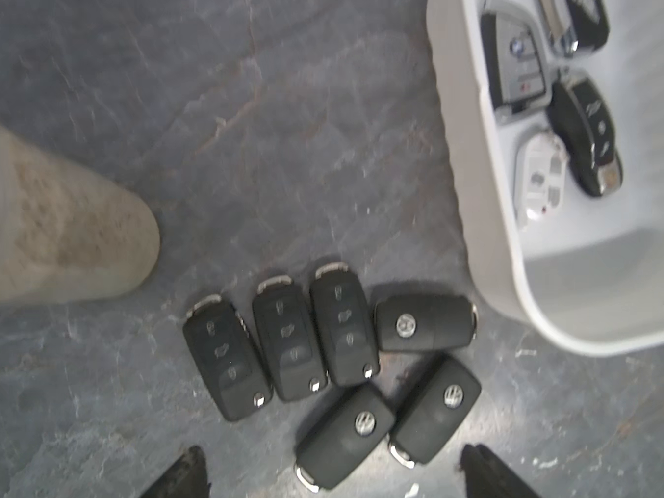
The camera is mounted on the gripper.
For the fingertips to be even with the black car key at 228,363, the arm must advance 3.3 inches.
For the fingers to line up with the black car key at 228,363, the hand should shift 2.4 inches to the left.
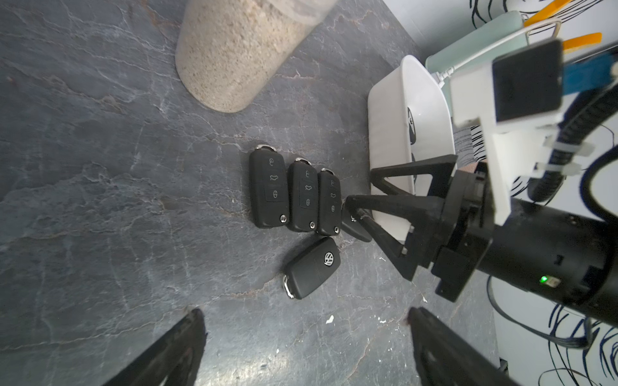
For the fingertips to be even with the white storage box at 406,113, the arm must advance 8.5 inches.
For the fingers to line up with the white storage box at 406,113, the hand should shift 4.8 inches to the right.
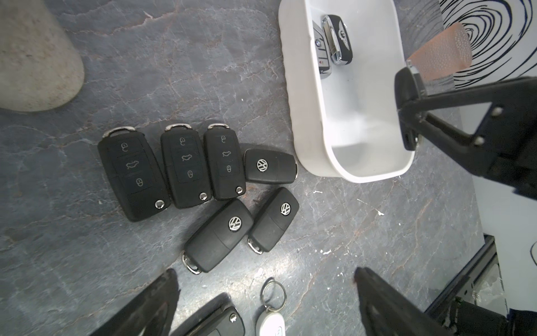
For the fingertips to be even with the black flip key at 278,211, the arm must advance 3.8 inches.
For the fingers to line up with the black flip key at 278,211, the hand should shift 0.5 inches to the right.
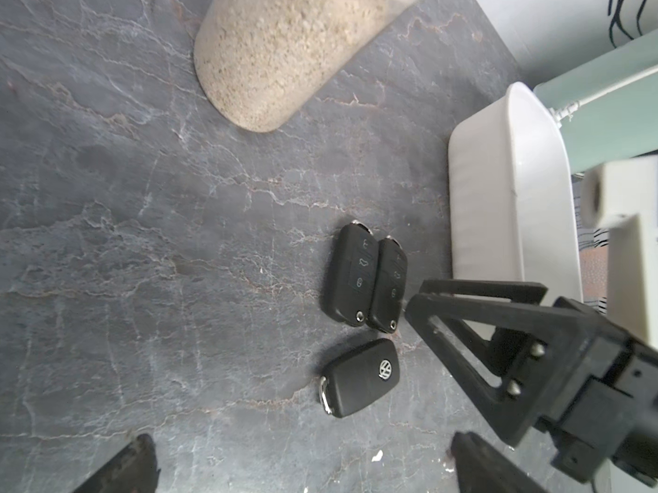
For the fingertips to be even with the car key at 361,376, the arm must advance 3.5 inches.
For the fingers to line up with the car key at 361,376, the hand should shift 1.5 inches to the right.
